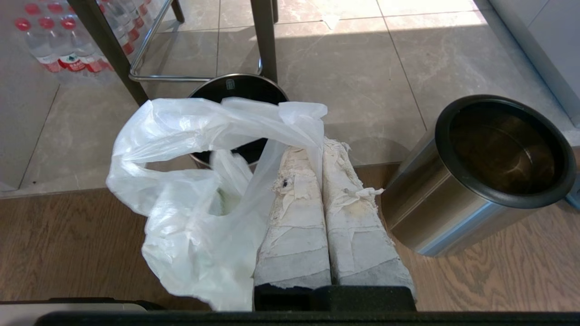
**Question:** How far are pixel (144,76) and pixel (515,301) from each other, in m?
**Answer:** Looks like 1.024 metres.

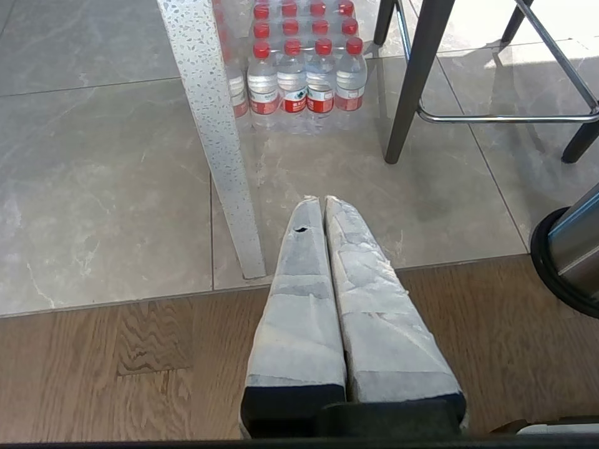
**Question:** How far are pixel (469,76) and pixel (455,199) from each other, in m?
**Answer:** Looks like 0.402 metres.

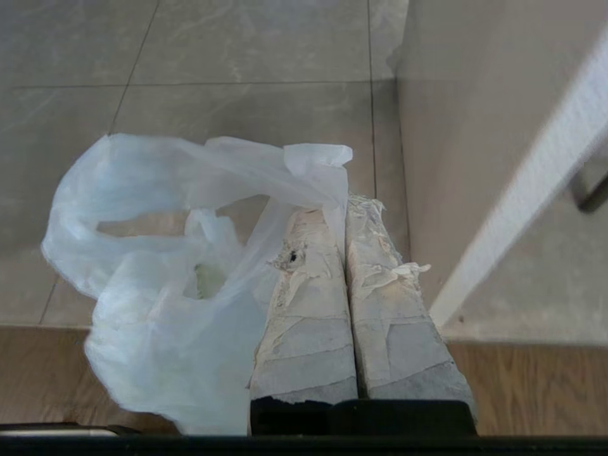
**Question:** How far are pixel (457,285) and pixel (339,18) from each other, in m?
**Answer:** Looks like 0.877 metres.

